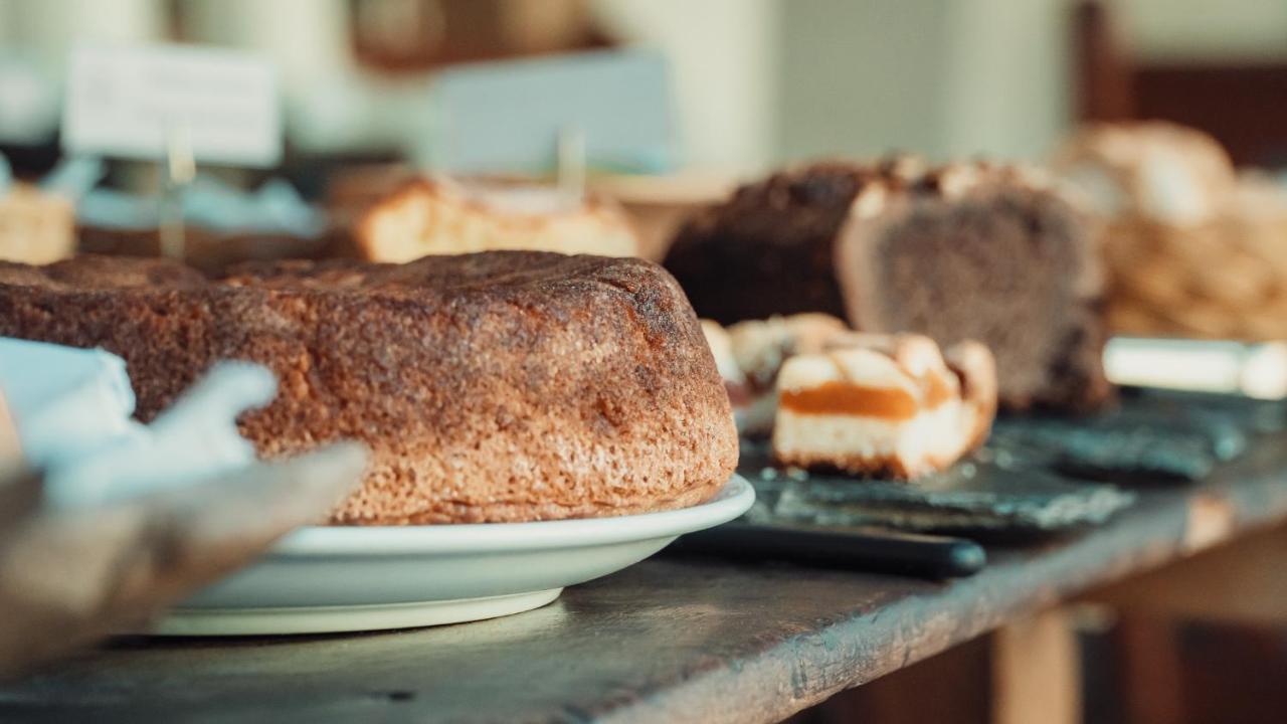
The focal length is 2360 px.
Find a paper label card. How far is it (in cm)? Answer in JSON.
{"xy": [556, 107], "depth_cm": 140.0}
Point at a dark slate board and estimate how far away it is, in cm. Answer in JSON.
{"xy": [932, 500], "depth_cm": 91.1}
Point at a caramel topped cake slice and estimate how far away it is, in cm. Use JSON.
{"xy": [885, 406], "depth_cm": 95.0}
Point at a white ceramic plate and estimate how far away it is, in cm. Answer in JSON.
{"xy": [430, 573], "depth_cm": 70.3}
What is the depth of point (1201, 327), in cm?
143.6
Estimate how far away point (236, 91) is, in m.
1.160
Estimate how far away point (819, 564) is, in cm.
84.3
